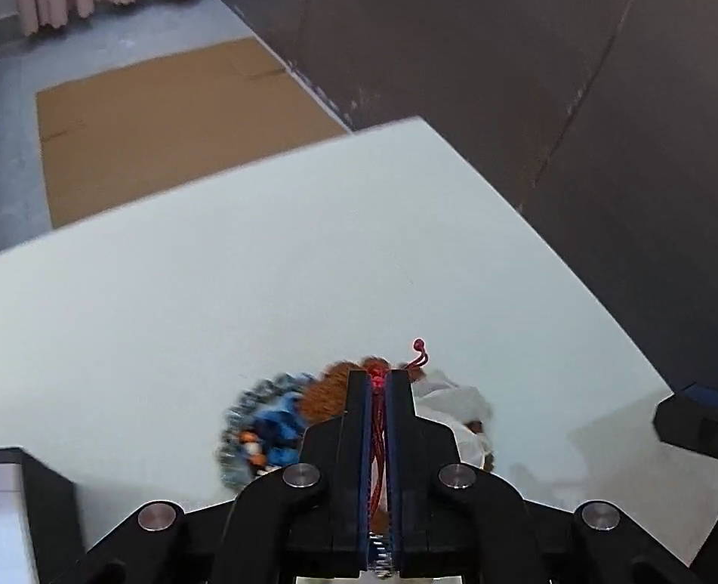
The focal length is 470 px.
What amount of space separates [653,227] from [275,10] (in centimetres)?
110.3

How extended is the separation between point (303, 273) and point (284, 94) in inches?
38.60

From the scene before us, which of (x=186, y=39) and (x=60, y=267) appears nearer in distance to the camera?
(x=60, y=267)

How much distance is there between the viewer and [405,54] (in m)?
0.803

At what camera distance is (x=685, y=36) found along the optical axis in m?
0.389

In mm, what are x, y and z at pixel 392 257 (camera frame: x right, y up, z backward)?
(20, 20, -273)

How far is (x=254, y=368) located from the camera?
0.220 m

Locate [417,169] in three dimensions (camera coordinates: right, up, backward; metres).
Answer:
(0.041, 0.086, -0.318)

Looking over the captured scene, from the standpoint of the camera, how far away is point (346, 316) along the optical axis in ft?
0.807

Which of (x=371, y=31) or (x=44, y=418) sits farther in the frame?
(x=371, y=31)

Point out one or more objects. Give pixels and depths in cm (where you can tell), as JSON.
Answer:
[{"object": "white table", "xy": [144, 282], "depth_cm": 23.4}, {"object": "red cord", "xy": [379, 440]}]

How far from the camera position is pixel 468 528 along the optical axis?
0.070 meters

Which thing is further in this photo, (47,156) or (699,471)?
(47,156)

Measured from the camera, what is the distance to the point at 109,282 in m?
0.229

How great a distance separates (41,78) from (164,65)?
38.5cm

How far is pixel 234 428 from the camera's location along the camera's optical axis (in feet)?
0.646

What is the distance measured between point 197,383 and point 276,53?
48.75 inches

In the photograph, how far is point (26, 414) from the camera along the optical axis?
0.179 metres
